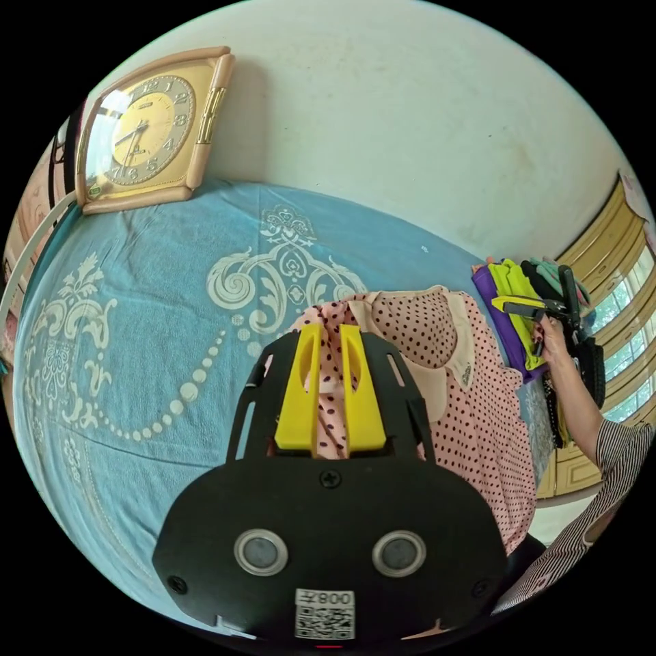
1. what depth is pixel x=413, y=261 at
A) 0.414m B) 0.098m C) 0.202m D) 0.850m
A
2. what depth is pixel x=428, y=376 at
A) 0.136m B) 0.192m C) 0.383m D) 0.271m
D
3. what depth is pixel x=281, y=401 at
A) 0.021m B) 0.011m C) 0.040m D) 0.075m
D
4. what depth is pixel x=454, y=236 at
A) 0.609m B) 0.988m C) 0.375m
A
